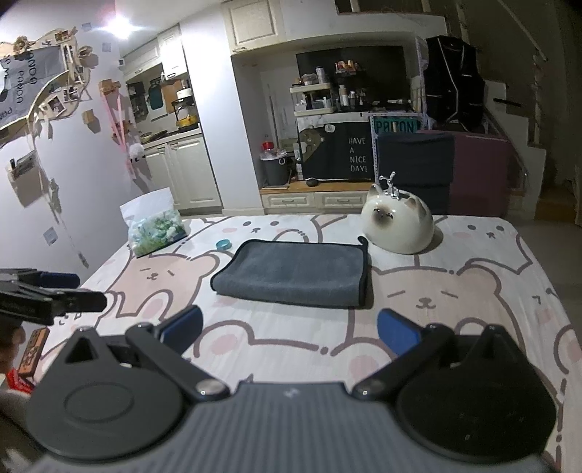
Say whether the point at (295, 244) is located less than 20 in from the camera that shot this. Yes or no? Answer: No
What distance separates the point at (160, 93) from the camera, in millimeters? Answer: Roughly 2535 mm from the viewpoint.
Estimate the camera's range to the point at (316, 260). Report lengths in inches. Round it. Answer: It's roughly 22 in from the lens.
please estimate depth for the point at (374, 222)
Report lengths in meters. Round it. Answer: It's 0.56 m away.
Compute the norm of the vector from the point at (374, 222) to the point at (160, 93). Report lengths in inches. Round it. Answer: Around 124 in, point to point.
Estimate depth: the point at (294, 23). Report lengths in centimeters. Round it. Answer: Its depth is about 149 cm.
